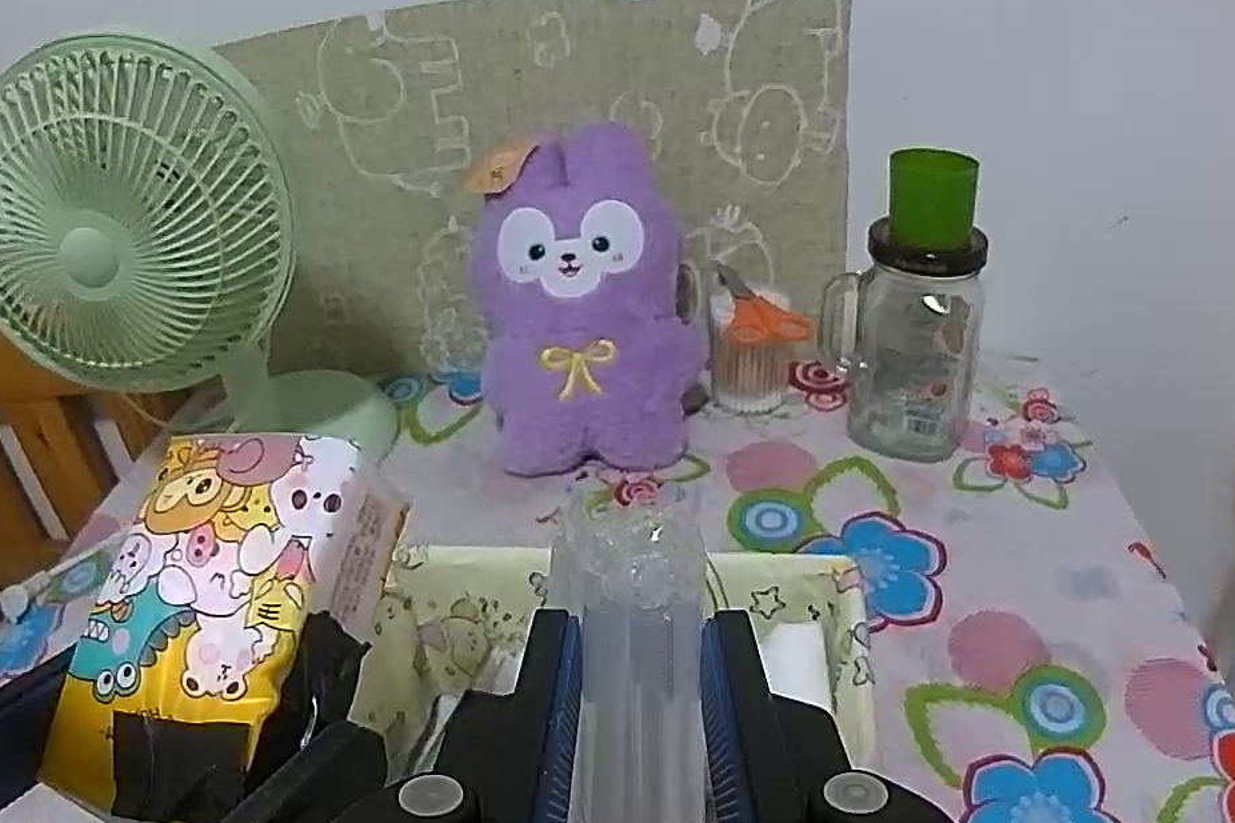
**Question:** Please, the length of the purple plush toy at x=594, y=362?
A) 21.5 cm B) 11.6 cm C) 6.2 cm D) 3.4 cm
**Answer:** A)

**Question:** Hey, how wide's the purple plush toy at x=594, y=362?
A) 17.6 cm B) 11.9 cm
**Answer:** B)

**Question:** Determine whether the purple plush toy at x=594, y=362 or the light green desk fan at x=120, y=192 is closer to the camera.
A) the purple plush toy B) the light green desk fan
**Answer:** B)

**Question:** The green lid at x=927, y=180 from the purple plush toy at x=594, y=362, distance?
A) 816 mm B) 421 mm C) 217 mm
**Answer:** C)

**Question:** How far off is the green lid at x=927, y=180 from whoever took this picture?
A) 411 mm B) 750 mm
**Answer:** A)

